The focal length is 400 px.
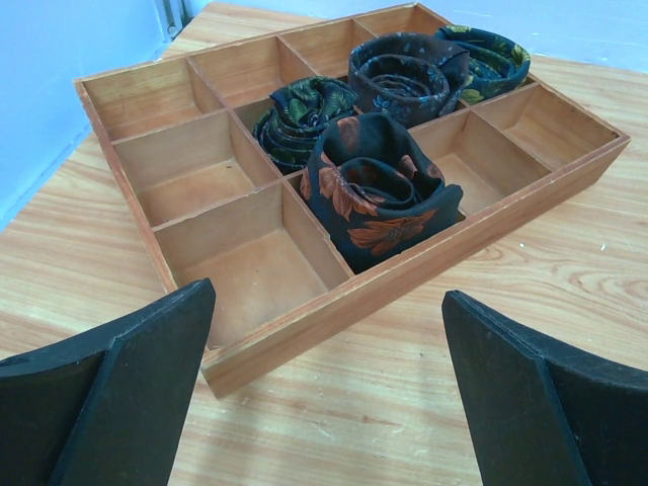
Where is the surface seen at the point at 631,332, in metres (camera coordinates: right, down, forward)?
(0.196, 0.056, 0.254)

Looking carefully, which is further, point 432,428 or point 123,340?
point 432,428

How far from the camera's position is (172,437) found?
11.5 cm

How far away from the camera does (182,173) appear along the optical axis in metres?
0.30

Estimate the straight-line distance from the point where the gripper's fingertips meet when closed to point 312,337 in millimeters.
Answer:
79

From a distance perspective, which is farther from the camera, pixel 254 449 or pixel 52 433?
pixel 254 449

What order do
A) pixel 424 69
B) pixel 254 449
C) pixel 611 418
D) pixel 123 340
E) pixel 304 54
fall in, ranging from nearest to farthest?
pixel 611 418 < pixel 123 340 < pixel 254 449 < pixel 424 69 < pixel 304 54

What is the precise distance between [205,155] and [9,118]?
167 mm

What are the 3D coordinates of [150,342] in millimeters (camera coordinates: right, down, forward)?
(-45, 24, 99)

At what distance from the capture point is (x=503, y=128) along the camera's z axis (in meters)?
0.36

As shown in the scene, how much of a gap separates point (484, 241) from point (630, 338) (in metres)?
0.11

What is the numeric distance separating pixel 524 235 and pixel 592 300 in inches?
2.50

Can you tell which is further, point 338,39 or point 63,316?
point 338,39

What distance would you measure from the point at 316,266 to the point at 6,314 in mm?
189

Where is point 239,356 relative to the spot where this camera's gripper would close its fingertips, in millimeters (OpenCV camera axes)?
(-42, 33, 36)

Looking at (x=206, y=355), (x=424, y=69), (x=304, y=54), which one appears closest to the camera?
(x=206, y=355)

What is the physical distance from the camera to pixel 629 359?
0.795ft

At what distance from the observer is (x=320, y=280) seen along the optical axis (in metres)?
0.26

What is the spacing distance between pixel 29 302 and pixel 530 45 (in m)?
0.55

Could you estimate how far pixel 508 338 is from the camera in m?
0.10

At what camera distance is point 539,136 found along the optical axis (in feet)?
1.17

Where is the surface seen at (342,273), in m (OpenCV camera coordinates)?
(0.007, 0.015, 0.216)

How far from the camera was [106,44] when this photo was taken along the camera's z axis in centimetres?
40.4

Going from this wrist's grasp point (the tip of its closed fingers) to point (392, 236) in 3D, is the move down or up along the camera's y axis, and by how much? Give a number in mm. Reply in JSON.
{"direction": "up", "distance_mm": 24}

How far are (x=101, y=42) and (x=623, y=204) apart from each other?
1.678 feet

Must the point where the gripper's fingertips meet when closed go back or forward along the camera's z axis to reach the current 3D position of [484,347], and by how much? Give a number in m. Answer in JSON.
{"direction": "back", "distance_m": 0.038}

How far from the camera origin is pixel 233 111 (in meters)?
0.29
